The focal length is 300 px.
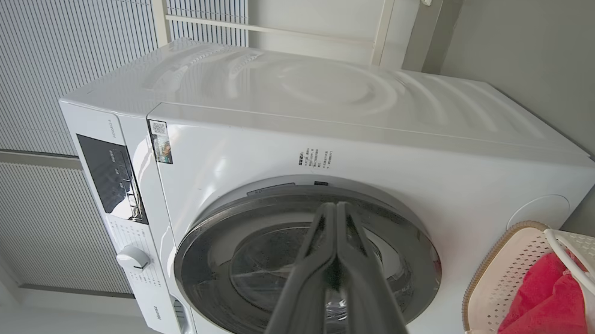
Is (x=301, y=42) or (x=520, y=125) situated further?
(x=301, y=42)

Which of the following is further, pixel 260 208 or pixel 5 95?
pixel 5 95

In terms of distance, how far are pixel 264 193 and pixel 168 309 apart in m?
0.379

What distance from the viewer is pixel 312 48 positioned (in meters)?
1.154

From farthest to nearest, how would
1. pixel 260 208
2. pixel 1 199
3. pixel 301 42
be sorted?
pixel 1 199 → pixel 301 42 → pixel 260 208

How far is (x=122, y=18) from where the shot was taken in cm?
113.2

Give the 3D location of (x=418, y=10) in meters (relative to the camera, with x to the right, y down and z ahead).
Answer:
(0.439, -0.575, 1.022)

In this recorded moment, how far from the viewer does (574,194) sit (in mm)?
406

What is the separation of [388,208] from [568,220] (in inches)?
13.01

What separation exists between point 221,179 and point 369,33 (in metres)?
0.954

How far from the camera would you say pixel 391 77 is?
1.960 feet

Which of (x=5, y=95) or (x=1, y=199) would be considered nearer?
(x=5, y=95)

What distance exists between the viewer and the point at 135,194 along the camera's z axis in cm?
45.0

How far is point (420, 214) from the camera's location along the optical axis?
447 mm

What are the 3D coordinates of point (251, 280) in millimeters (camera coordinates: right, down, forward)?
(-87, 217, 573)

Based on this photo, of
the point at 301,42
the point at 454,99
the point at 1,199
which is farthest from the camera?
the point at 1,199

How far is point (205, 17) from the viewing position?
44.31 inches

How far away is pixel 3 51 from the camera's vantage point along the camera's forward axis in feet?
3.979

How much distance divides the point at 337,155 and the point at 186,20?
1.001 metres

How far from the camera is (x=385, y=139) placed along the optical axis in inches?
15.44

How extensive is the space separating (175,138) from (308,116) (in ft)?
0.589

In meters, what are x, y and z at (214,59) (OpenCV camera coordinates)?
(-0.163, -0.211, 0.586)

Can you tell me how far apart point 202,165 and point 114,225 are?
8.00 inches
